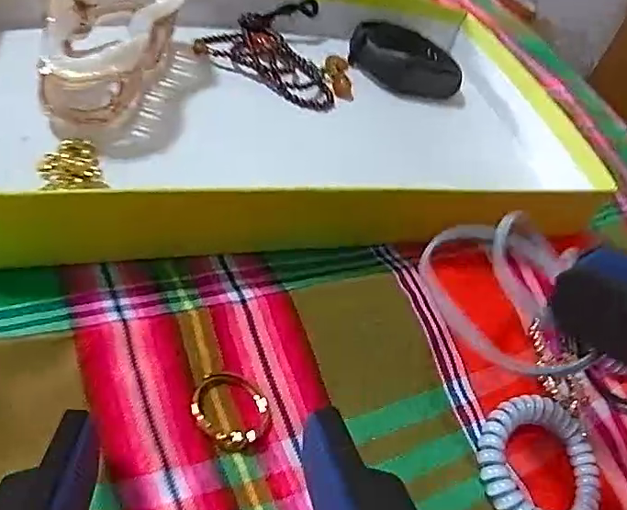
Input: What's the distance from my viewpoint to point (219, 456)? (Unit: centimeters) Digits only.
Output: 13.9
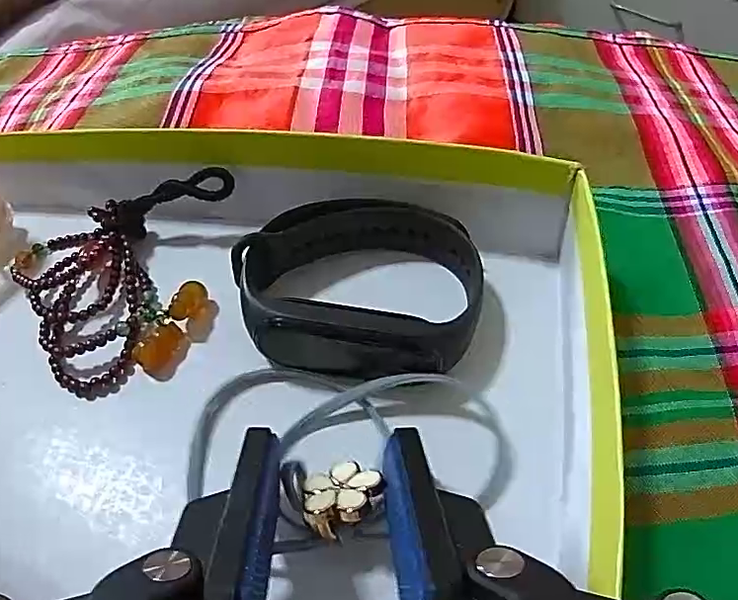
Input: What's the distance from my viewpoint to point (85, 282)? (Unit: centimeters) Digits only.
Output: 17.0
